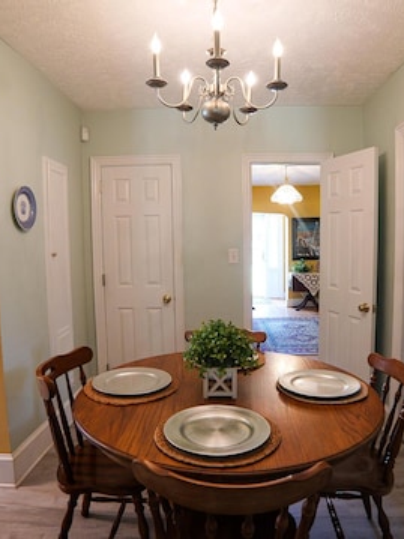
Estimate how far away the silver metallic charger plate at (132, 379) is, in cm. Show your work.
Edge pixels: (91, 381), (172, 381)
Physical size ≈ 36.6 cm
Size in pixels = 172 - 91 = 81 px
Focal length ≈ 360 px
Depth = focal length × physical size / size in pixels = 360 × 36.6 / 81 = 162.7 cm
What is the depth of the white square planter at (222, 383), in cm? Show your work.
Edge pixels: (202, 383), (237, 383)
Physical size ≈ 14.3 cm
Size in pixels = 237 - 202 = 35 px
Depth = focal length × physical size / size in pixels = 360 × 14.3 / 35 = 147.1 cm
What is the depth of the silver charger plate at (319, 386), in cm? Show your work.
Edge pixels: (278, 384), (361, 384)
Physical size ≈ 36.2 cm
Size in pixels = 361 - 278 = 83 px
Depth = focal length × physical size / size in pixels = 360 × 36.2 / 83 = 157.0 cm
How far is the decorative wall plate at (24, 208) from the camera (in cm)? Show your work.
Edge pixels: (22, 185), (25, 232)
Physical size ≈ 29.4 cm
Size in pixels = √((25 - 22)² + (232 - 185)²) = 47 px
Depth = focal length × physical size / size in pixels = 360 × 29.4 / 47 = 225.2 cm
